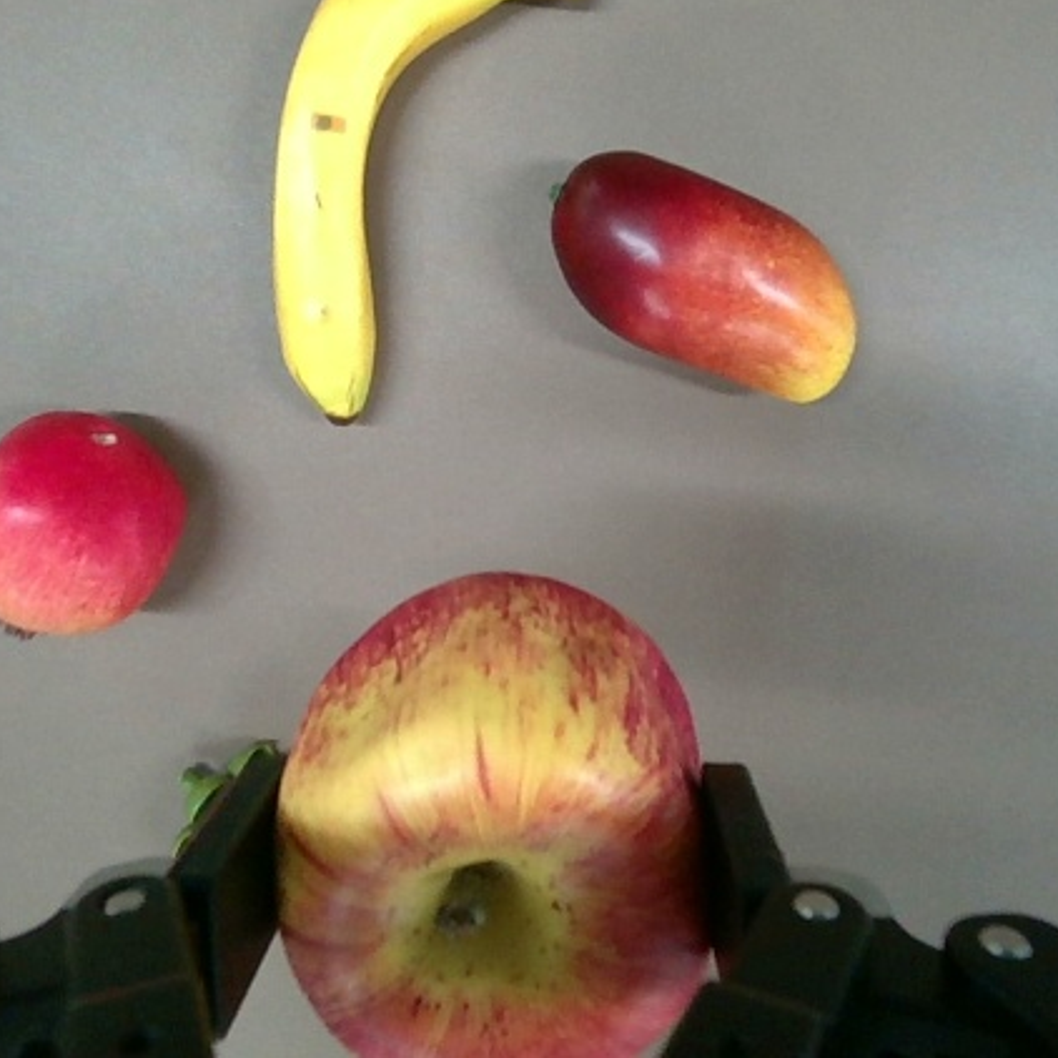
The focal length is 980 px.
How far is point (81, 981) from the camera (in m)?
0.10
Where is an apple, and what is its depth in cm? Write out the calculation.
Location: (490, 808)
Endpoints: (279, 814), (695, 814)
Span in pixels = 695 - 279 = 416 px
True span ≈ 5.7 cm
Depth = focal length · true span / span in pixels = 980 · 5.7 / 416 = 13.4 cm
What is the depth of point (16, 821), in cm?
41.0
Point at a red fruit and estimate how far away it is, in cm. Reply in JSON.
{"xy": [73, 507], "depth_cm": 32.5}
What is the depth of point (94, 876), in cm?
41.5
